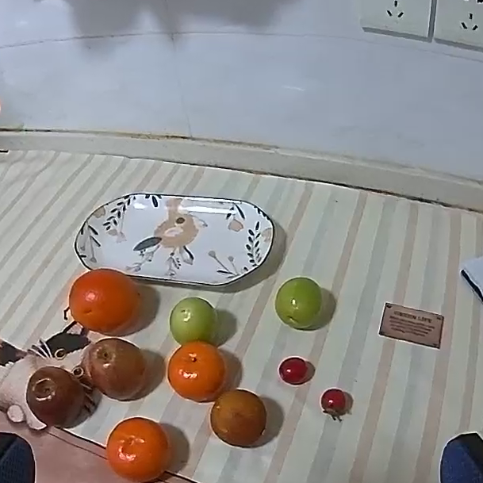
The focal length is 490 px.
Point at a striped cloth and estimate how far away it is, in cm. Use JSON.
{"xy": [366, 233], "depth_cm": 65.2}
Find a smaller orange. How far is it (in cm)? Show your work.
Location: (195, 369)
Endpoints: (166, 371), (229, 371)
Span in pixels = 229 − 166 = 63 px
Actual span ≈ 6.5 cm
Depth = focal length × actual span ÷ span in pixels = 490 × 6.5 ÷ 63 = 50.6 cm
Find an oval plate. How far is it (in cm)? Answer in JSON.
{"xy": [174, 238], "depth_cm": 67.1}
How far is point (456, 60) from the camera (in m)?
0.512
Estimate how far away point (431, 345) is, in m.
0.531
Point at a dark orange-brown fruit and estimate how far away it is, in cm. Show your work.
Location: (238, 416)
Endpoints: (210, 411), (266, 425)
Span in pixels = √((266 − 210)² + (425 − 411)²) = 58 px
Actual span ≈ 5.5 cm
Depth = focal length × actual span ÷ span in pixels = 490 × 5.5 ÷ 58 = 46.5 cm
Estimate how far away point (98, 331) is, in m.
0.562
